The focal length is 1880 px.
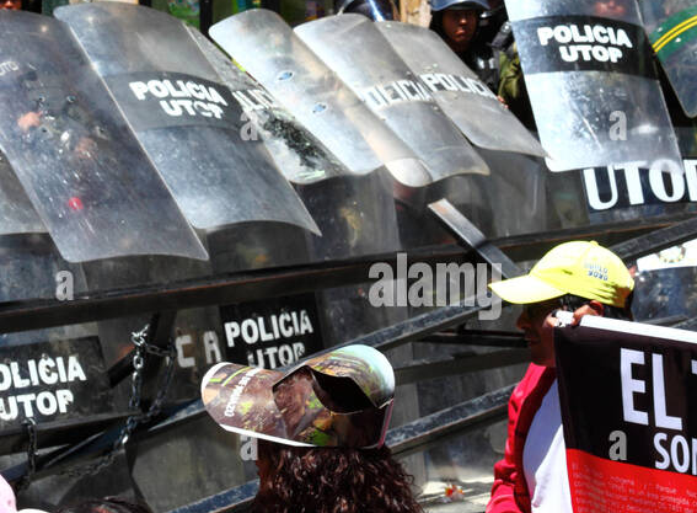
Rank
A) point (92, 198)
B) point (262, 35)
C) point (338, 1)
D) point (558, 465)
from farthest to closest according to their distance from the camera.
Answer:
point (338, 1) > point (262, 35) > point (92, 198) > point (558, 465)

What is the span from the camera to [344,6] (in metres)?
11.2

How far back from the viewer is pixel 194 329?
766cm

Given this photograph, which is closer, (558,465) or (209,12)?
(558,465)

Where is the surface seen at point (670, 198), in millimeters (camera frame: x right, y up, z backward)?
(1581, 285, -9202)

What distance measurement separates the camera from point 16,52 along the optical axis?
24.6ft

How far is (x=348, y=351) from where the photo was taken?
136 inches

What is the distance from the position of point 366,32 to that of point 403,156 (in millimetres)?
839

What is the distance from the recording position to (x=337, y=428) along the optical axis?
132 inches

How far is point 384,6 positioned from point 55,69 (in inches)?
157

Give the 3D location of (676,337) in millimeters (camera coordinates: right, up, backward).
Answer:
(578, -142, -3290)

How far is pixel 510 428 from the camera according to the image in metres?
4.08

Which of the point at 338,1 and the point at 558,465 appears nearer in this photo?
the point at 558,465

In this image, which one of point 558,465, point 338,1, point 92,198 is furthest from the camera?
point 338,1

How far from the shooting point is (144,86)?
7.75 meters

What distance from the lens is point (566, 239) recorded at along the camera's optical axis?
27.7 feet

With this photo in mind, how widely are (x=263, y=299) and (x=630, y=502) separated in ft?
14.1

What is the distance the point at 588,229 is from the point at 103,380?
248 cm

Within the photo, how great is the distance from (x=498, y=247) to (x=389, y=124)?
2.64 ft

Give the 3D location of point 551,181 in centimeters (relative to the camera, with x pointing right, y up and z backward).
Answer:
(97, 36, -900)

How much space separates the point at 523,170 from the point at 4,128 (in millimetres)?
2711

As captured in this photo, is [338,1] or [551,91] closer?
[551,91]

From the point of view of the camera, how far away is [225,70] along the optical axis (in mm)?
8299
